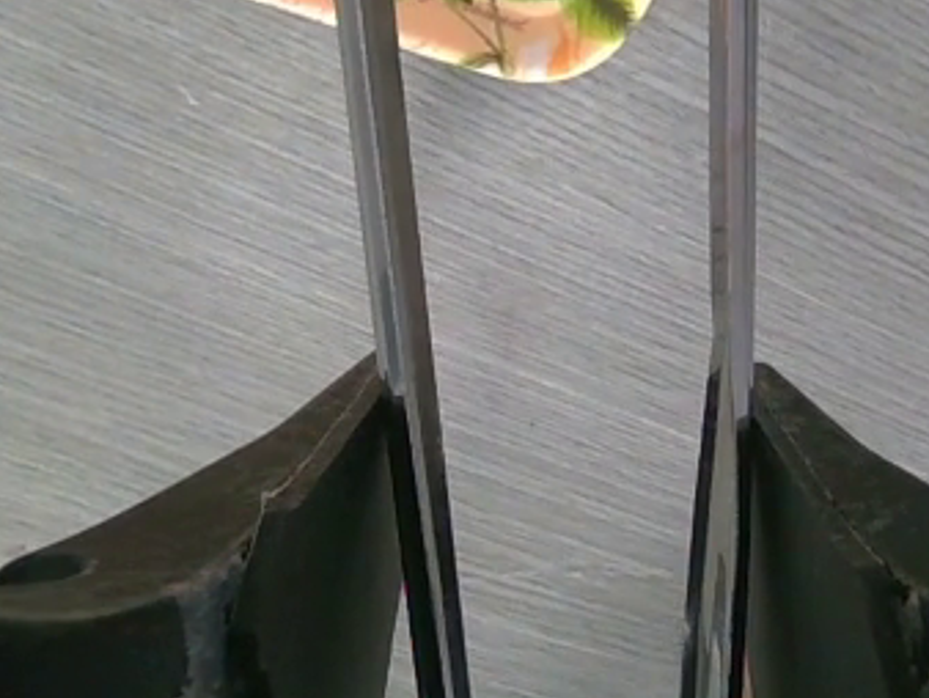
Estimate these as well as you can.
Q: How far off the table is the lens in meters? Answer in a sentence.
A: The lens's height over the table is 0.226 metres.
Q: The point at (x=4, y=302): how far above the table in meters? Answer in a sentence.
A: The point at (x=4, y=302) is 0.000 metres above the table.
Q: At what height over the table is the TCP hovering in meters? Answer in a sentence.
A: The tool tip's height over the table is 0.106 metres.
